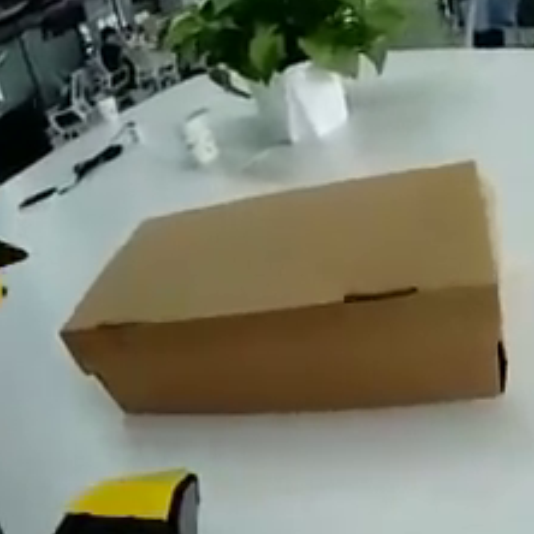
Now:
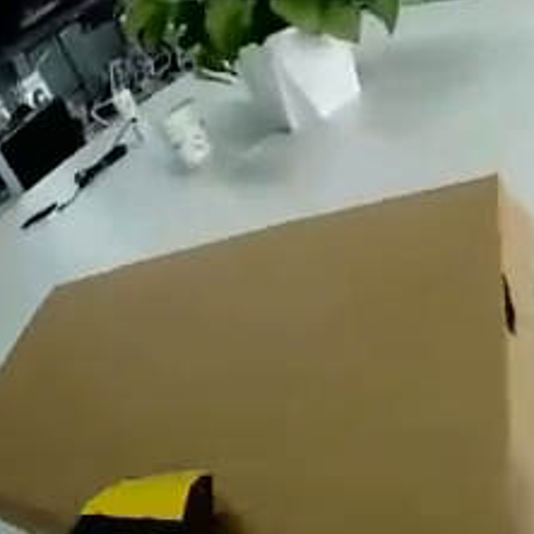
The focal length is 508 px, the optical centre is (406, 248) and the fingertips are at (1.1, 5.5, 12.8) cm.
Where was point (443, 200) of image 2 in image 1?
[433, 175]
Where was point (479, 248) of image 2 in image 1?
[468, 207]
